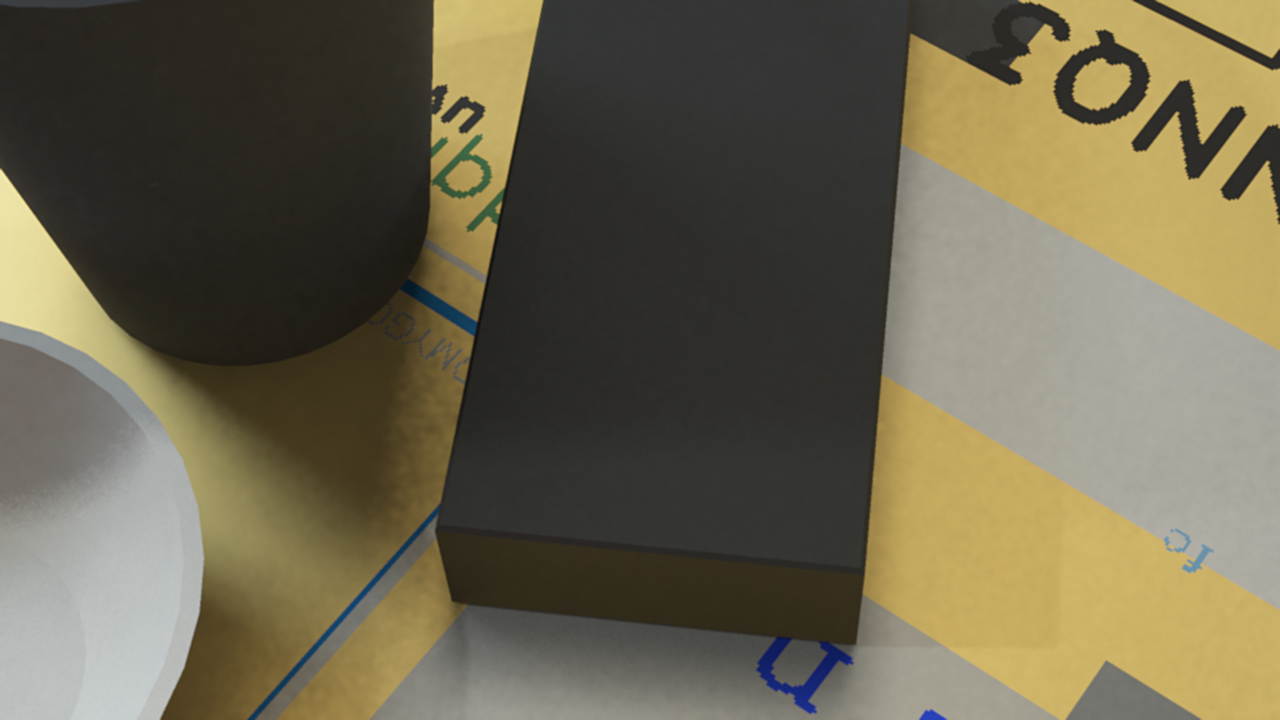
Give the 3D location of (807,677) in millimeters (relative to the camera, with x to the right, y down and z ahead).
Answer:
(27, 50, 340)

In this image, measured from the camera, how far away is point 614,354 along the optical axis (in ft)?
1.12

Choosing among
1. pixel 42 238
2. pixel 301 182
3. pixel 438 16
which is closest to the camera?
pixel 301 182

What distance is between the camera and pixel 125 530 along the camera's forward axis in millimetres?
341

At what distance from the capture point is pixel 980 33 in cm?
40.9

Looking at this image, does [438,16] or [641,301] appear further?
[438,16]

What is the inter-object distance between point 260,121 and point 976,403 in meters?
0.13

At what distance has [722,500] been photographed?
0.33 metres

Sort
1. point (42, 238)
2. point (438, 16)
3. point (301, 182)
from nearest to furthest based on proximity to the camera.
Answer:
point (301, 182) → point (42, 238) → point (438, 16)

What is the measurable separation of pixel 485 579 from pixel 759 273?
6.6 cm

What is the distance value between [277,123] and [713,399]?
0.08 metres

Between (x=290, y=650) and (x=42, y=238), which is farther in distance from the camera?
(x=42, y=238)

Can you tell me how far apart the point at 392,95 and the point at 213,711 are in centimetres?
10.1

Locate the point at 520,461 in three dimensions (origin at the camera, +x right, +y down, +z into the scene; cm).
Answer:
(-1.8, 1.6, 33.2)

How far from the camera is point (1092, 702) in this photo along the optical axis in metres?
0.34

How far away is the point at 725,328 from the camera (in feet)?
1.13

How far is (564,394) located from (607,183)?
42 millimetres

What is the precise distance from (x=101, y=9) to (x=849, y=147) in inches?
5.36

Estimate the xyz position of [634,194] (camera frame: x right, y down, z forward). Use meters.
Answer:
(-0.001, -0.028, 0.359)

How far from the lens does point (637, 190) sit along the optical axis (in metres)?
0.36

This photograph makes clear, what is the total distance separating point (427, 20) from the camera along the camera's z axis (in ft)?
1.10

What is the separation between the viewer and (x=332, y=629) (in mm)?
347
